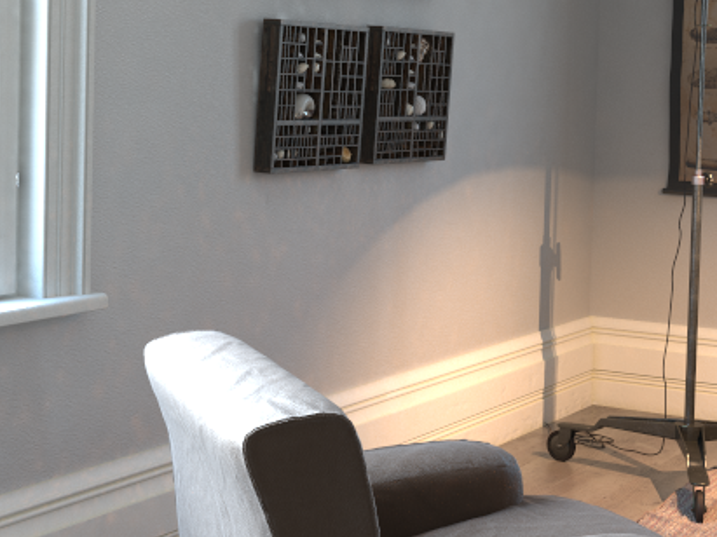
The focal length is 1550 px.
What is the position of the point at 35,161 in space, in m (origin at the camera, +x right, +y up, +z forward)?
(-0.72, 0.24, 3.44)

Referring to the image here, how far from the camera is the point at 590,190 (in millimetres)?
6250

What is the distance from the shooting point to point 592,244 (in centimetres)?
631

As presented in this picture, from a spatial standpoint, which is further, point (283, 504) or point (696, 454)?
point (696, 454)

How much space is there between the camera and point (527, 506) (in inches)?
122

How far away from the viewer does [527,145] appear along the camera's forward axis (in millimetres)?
5690

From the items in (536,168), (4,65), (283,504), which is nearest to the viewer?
(283,504)

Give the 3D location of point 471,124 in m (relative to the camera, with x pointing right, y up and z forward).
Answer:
(0.39, 0.49, 5.28)

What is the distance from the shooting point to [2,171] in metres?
3.39

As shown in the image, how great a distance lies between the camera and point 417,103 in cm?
480

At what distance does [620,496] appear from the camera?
16.2 ft

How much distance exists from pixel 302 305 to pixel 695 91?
2273 millimetres

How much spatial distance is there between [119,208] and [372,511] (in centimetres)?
158

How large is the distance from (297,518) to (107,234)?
153cm

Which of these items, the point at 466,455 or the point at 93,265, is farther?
the point at 93,265

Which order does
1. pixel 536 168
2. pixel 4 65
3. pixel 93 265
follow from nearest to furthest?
pixel 4 65, pixel 93 265, pixel 536 168

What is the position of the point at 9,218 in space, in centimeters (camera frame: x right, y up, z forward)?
(-77, 11, 342)

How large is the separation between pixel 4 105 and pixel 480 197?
7.68ft

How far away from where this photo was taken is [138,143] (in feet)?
12.2

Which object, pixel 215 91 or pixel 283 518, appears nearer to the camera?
pixel 283 518

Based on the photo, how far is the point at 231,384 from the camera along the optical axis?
249 centimetres

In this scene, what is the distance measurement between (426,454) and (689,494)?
191 cm

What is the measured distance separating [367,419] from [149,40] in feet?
5.03
